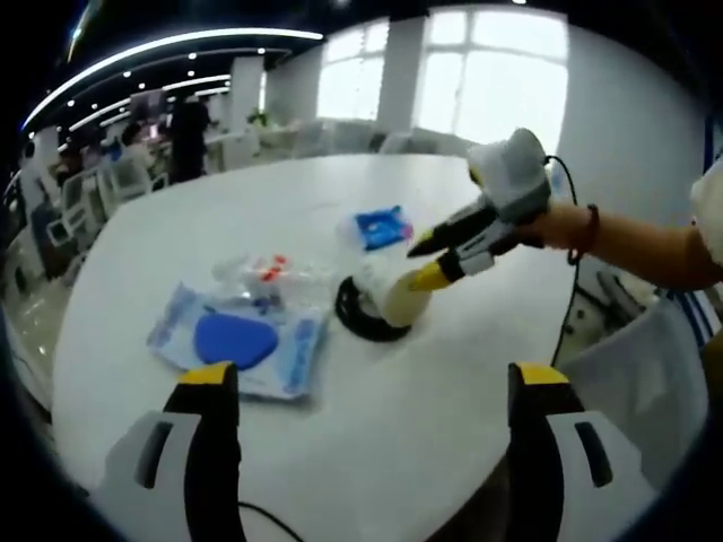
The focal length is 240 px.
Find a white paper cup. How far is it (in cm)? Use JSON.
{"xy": [380, 279], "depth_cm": 25.9}
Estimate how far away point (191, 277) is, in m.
0.307
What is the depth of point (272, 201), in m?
0.576
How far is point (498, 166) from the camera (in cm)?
17.3
